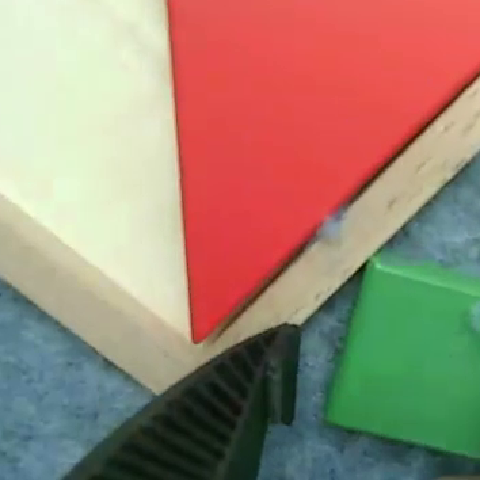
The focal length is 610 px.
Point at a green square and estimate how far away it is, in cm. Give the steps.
Pixel: (431, 351)
Edge pixels: (420, 445), (462, 274)
Span in pixels = √((462 − 420)² + (445 − 274)²) = 176 px
Physical span ≈ 3.5 cm
Depth = focal length × physical span / span in pixels = 610 × 3.5 / 176 = 12.1 cm
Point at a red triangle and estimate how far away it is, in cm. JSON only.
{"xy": [290, 101], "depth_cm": 10.0}
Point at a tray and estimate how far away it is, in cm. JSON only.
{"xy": [6, 101], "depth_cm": 10.9}
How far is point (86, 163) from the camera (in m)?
0.11
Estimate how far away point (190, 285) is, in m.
0.11
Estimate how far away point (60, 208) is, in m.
0.11
